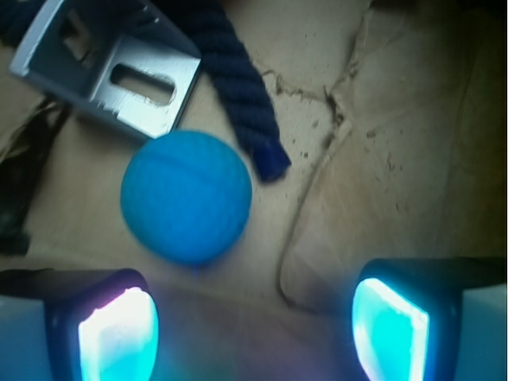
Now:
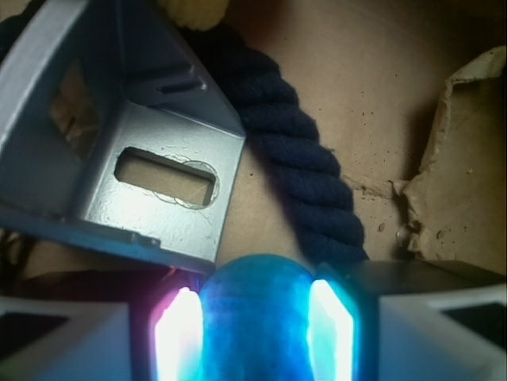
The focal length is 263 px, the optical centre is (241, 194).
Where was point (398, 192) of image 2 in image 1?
[328, 94]
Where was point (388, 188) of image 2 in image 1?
[322, 92]
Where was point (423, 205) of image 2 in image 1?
[351, 105]
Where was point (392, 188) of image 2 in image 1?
[324, 91]
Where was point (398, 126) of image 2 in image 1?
[338, 45]
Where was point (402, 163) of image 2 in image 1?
[339, 74]
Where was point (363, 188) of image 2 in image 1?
[301, 92]
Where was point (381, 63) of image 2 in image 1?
out of view
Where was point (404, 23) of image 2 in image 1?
out of view
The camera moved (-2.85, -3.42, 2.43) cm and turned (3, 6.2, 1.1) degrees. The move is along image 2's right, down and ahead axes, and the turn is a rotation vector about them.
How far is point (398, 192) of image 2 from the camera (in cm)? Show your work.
Same point in image 1: (328, 94)
Lens distortion: too large to triangulate
Depth ≈ 8.5 cm
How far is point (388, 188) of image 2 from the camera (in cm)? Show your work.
Same point in image 1: (322, 92)
Lens distortion: small
Without the rotation = (322, 92) rotated by (-3, -6.2, -1.1) degrees = (289, 109)
Parallax in x = 289 − 388 = -99 px
Pixels from centre = 289 − 241 = 48 px
Depth = (focal length × move right − pixels from centre × move ahead) ÷ parallax = (263 × (-2.85) − 48 × 2.43) ÷ (-99) = (-749.55 − 116.64) ÷ (-99) = -866.19 ÷ (-99) = 8.7 cm
